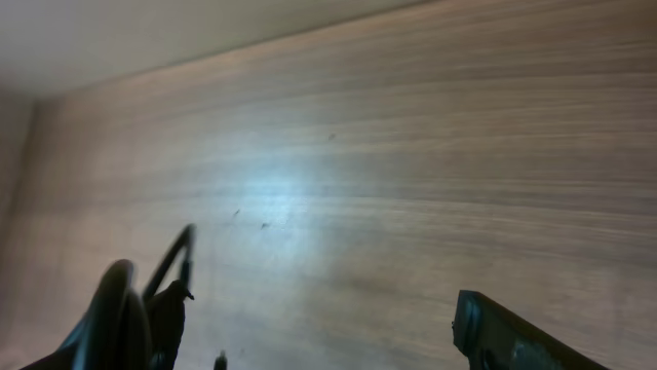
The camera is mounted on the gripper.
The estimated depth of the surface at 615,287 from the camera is 11 in.
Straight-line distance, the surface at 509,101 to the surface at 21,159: 40 in.
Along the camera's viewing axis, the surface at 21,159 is 31 in out.
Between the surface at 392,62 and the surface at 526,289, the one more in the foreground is the surface at 526,289.
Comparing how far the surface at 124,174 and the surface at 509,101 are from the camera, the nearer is the surface at 509,101.
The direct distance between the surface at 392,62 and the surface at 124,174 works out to 20 in.
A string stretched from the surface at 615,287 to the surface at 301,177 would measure 13 in.
